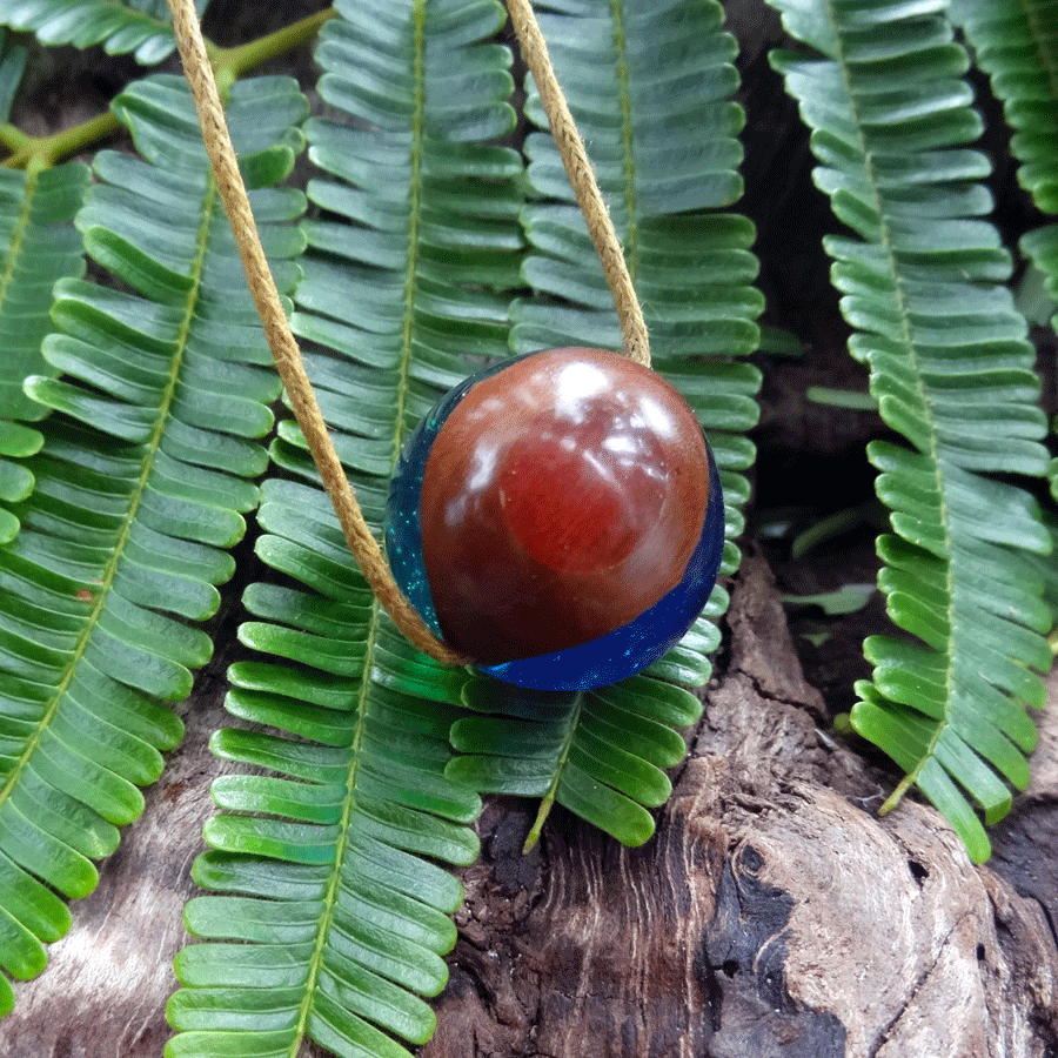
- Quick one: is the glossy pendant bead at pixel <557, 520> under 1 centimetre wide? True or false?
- False
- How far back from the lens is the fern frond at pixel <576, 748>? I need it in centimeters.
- 11.4 centimetres
